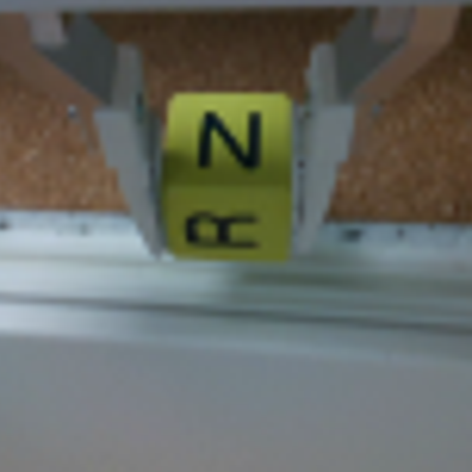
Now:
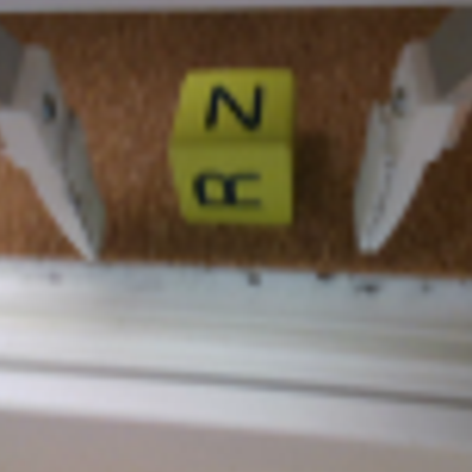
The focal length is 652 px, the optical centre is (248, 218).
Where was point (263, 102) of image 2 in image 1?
moved
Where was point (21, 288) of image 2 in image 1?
[56, 240]
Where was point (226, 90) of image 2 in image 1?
moved
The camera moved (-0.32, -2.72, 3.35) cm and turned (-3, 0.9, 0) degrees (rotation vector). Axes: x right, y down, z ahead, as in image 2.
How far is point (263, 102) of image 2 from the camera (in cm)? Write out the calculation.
Same point in image 1: it moved, so can't triangulate
Estimated depth ≈ 18.3 cm
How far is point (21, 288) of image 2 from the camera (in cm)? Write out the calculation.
Same point in image 1: (56, 240)
Lens distortion: small
With the camera's turn undone = (56, 240) rotated by (3, -0.9, 0) degrees = (45, 206)
Disparity in y = 206 - 288 = -82 px
Pixels from centre = 206 - 218 = -12 px
Depth = (focal length · move down - pixels from centre · move ahead) / disparity = (652 · (-2.72) - (-12) · 3.35) / (-82) = (-1773.44 - (-40.2)) / (-82) = -1733.24 / (-82) = 21.1 cm
